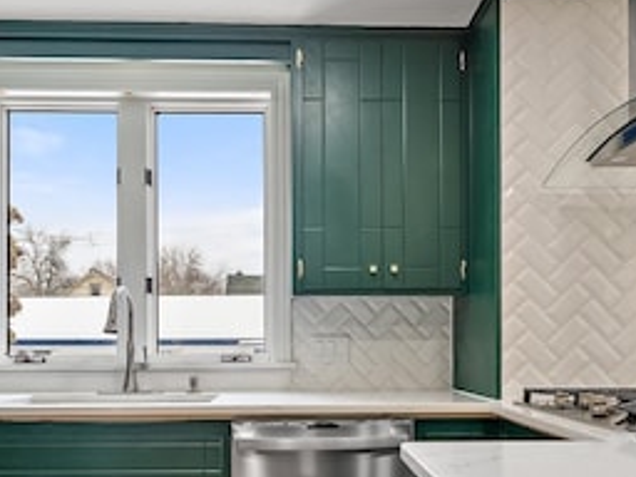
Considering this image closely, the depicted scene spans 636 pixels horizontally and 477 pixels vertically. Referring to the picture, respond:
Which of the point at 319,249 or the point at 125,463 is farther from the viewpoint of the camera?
the point at 319,249

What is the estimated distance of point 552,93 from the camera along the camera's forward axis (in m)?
2.98

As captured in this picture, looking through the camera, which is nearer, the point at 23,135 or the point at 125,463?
the point at 125,463

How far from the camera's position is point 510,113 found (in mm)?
2971

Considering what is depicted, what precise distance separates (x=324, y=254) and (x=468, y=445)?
5.80 feet

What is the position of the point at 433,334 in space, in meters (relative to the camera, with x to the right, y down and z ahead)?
(0.50, 0.42, 3.50)

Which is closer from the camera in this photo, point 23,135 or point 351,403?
point 351,403

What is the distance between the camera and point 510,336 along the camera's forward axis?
287 cm

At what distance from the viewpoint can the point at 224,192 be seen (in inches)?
141

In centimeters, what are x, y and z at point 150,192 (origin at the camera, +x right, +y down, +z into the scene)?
(-73, -19, 353)

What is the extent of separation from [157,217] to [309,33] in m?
1.00

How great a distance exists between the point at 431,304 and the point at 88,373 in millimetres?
1510

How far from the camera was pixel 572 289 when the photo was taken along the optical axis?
2914 mm

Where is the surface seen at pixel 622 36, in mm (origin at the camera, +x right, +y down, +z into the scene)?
(1089, -712, 3011)

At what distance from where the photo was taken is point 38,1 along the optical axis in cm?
312

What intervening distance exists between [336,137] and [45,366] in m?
1.55

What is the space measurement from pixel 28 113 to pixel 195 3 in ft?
3.15

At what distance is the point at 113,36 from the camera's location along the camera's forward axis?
3.31 meters

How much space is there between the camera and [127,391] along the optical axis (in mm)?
3249

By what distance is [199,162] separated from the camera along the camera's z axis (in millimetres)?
3590

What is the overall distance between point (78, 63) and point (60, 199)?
573 mm
